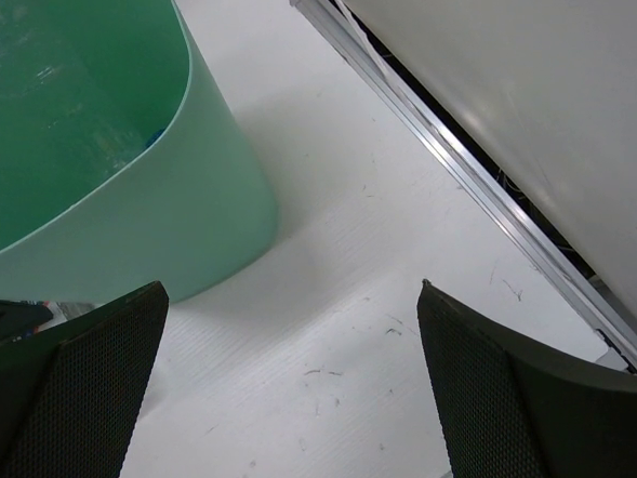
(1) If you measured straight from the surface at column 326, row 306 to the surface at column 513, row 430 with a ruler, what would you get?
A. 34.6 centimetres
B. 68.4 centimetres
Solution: A
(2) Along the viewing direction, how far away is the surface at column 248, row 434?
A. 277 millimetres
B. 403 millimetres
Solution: B
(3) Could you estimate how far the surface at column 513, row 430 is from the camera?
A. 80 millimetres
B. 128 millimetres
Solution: A
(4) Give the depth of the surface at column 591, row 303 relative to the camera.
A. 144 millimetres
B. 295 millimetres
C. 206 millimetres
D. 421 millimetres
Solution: D
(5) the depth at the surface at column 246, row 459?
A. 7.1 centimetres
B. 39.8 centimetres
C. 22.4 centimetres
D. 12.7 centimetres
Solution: B
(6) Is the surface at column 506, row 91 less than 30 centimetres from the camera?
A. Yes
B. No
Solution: B
